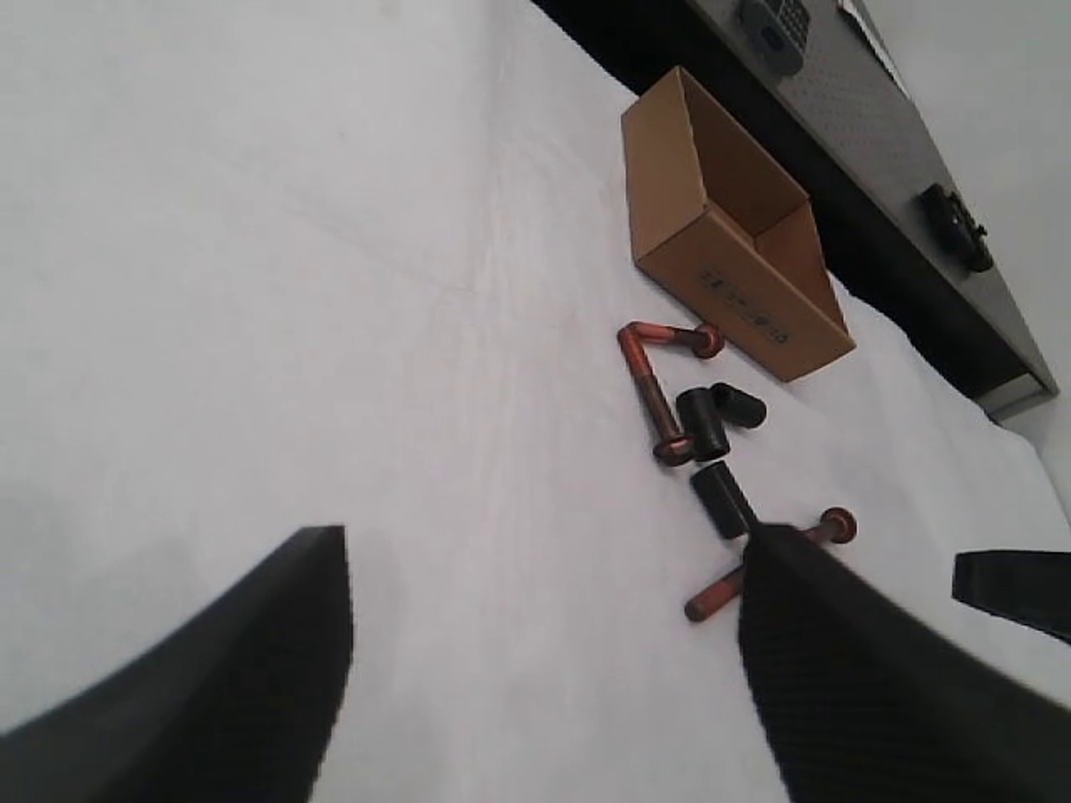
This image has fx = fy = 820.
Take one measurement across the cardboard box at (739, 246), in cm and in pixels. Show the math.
Actual size: about 20.4 cm
Edge pixels: (622, 129), (846, 352)
Size in the image = sqrt((846 - 622)^2 + (352 - 129)^2) = 316 px
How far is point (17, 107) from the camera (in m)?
0.244
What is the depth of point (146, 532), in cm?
20.9
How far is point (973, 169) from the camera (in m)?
1.164
